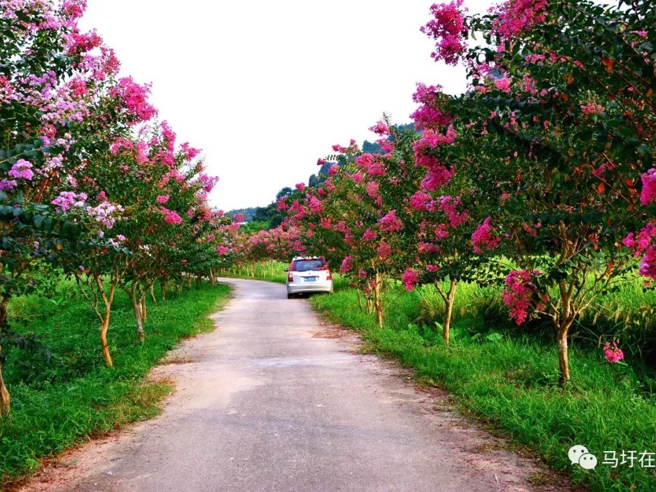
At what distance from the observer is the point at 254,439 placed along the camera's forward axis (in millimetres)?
4492

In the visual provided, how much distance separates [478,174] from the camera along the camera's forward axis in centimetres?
500

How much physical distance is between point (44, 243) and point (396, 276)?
7.40 m

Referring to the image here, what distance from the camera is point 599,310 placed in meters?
8.34

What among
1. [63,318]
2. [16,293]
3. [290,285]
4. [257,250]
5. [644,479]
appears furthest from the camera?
[257,250]

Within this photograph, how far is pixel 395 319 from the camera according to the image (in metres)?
11.9

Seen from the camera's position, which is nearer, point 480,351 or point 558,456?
point 558,456

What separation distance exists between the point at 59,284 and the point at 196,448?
68.3ft

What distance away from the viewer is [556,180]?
4357 millimetres

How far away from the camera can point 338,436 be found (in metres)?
4.53

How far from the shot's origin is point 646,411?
475 cm

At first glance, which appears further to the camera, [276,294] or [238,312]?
[276,294]

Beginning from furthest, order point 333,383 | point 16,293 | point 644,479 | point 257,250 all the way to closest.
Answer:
point 257,250, point 333,383, point 16,293, point 644,479

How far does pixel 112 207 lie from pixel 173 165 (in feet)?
21.1

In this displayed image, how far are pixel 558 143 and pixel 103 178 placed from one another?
567 cm

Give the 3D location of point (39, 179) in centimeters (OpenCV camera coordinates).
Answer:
(-288, -66, 499)

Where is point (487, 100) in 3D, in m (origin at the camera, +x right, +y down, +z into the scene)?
(1.02, -0.93, 3.19)

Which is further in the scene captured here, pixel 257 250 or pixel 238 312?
pixel 257 250

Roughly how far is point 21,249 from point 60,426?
2.11 meters

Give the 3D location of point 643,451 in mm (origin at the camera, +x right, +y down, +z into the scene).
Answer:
(2374, 1546, 3742)

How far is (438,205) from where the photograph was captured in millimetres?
6126

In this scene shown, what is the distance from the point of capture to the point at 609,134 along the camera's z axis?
2715 millimetres

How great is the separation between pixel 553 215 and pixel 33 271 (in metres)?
6.01
